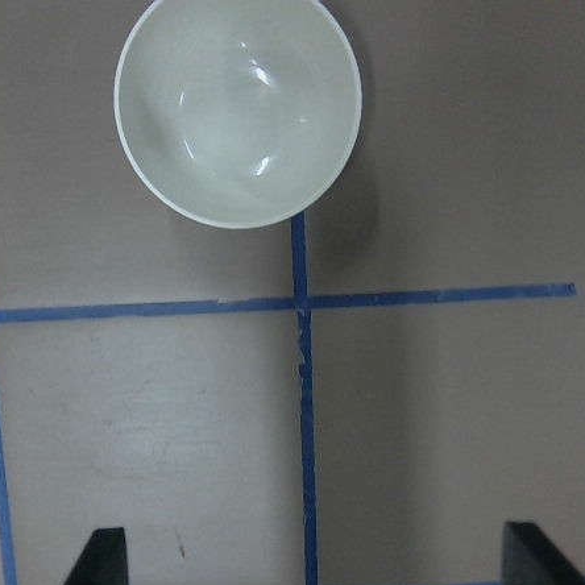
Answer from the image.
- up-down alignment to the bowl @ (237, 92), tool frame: 18.5 centimeters up
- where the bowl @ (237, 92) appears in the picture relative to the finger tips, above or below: above
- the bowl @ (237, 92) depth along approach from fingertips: 29.2 centimeters
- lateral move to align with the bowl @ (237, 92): 3.3 centimeters to the left
